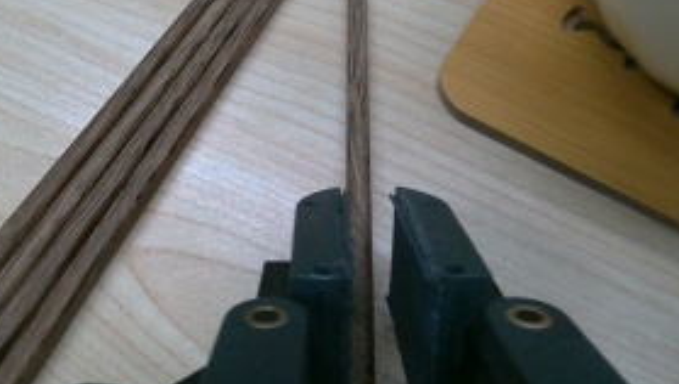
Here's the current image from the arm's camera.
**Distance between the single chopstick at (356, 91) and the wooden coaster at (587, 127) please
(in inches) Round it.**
Roughly 2 in in a straight line.

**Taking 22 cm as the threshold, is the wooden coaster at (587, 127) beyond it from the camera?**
Nope.

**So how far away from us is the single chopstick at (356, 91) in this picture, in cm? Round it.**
I'd say 14 cm.

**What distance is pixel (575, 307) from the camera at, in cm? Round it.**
Somewhere near 12 cm.

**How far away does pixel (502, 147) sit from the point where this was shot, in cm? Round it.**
It's 14 cm away.

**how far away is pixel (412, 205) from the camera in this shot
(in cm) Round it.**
Somewhere near 9 cm.

